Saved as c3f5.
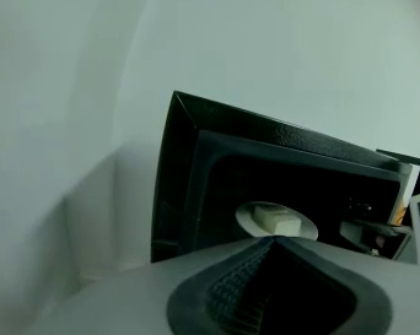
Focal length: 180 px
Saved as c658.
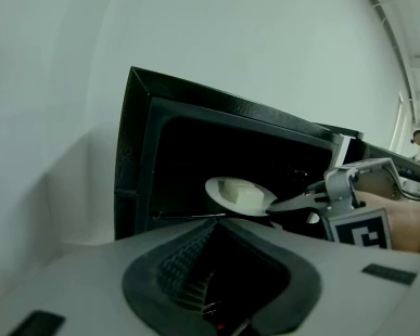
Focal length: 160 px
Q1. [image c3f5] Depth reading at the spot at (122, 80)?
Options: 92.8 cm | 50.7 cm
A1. 50.7 cm

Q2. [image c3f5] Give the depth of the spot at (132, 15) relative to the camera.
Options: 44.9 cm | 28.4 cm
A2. 44.9 cm

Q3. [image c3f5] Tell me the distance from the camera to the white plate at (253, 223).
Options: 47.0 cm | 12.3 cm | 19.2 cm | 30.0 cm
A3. 30.0 cm

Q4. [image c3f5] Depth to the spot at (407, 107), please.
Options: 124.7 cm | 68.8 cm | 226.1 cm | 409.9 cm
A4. 68.8 cm

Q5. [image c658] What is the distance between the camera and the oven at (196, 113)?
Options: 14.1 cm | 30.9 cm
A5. 14.1 cm

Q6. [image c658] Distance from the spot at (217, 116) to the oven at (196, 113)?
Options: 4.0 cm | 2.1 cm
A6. 2.1 cm

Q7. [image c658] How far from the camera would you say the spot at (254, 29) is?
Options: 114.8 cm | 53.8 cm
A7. 53.8 cm

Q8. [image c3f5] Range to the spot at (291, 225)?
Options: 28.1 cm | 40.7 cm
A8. 28.1 cm

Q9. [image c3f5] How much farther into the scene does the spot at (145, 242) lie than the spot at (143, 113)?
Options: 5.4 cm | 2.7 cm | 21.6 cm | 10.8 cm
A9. 10.8 cm

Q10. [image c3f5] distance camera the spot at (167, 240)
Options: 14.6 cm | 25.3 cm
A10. 14.6 cm

